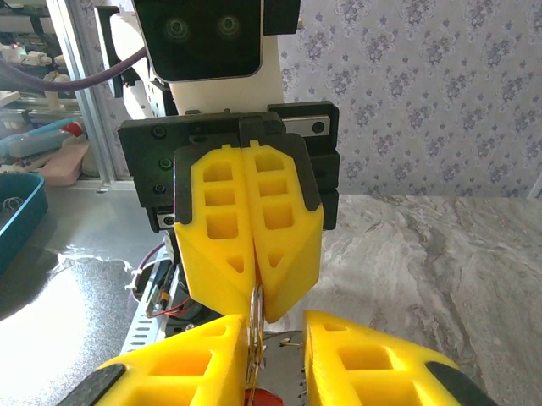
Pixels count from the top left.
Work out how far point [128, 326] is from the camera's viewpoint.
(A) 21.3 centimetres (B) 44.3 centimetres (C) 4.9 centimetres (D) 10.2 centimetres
(B)
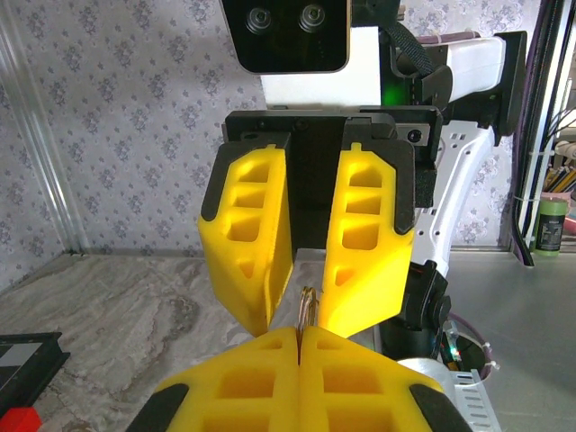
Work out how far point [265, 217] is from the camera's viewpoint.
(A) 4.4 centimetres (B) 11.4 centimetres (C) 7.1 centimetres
(B)
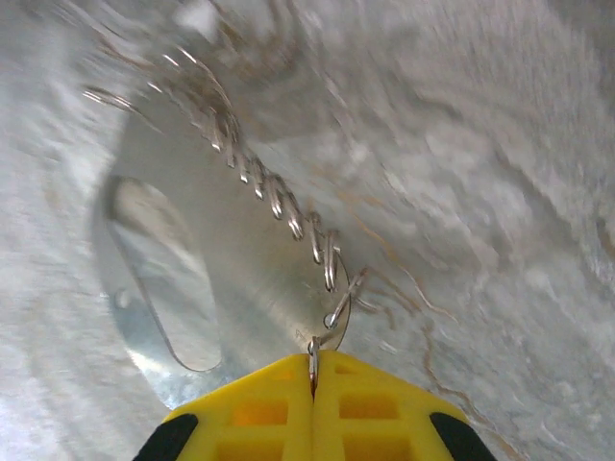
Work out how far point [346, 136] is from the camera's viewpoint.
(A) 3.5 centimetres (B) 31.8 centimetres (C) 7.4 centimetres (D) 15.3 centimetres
(D)
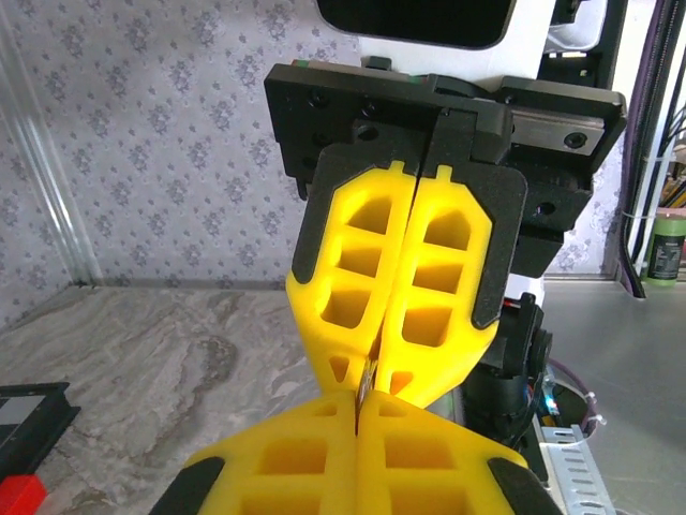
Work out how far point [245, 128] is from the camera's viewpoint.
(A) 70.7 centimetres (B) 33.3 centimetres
(A)
